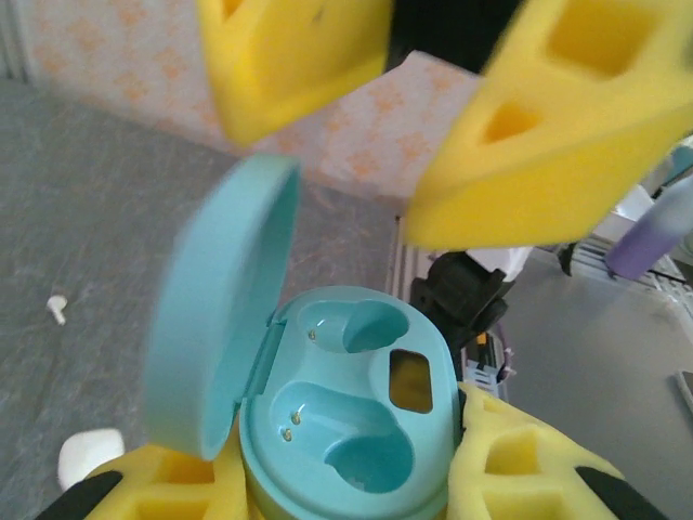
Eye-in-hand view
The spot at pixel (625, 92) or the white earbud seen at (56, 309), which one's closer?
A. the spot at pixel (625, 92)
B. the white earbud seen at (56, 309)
A

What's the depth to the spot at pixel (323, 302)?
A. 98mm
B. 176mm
A

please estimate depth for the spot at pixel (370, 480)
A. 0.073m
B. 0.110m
A

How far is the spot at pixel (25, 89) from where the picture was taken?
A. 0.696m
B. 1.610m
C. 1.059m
A

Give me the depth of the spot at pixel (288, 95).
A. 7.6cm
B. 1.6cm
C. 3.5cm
A

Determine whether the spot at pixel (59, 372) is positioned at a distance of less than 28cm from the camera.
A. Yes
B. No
B

